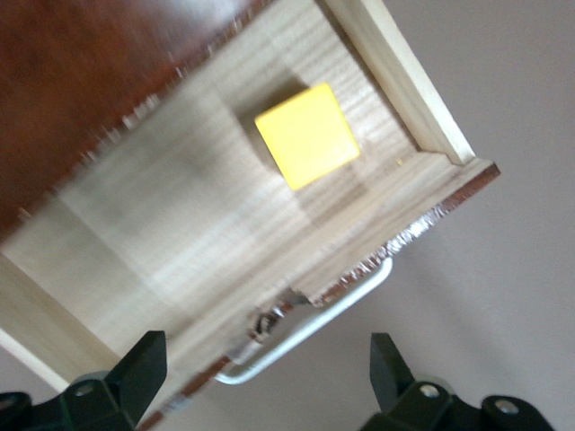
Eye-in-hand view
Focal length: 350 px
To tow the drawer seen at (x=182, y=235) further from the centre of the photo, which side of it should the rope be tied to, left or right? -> left
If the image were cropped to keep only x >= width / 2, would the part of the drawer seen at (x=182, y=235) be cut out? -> yes
